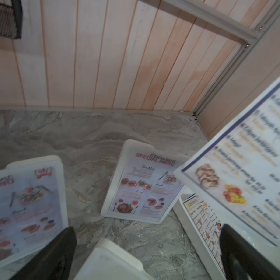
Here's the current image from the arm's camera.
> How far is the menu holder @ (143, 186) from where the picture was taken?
13.4 in
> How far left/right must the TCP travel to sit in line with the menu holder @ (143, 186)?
left 0.3 in
